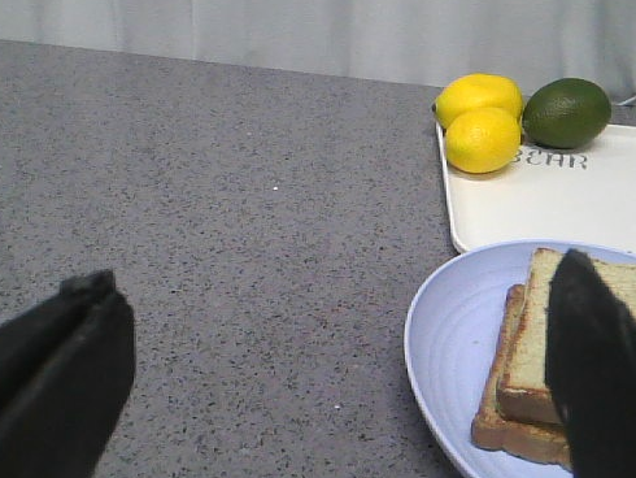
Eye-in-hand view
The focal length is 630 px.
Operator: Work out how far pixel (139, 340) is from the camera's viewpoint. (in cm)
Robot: 37.2 centimetres
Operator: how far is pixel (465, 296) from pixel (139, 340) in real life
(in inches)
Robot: 7.6 inches
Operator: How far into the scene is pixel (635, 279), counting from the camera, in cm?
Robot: 34.2 centimetres
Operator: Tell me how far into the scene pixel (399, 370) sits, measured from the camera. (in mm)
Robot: 363 millimetres
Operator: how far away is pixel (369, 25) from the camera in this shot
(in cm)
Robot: 71.0 centimetres
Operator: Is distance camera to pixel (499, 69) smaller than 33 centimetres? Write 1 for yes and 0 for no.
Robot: 0
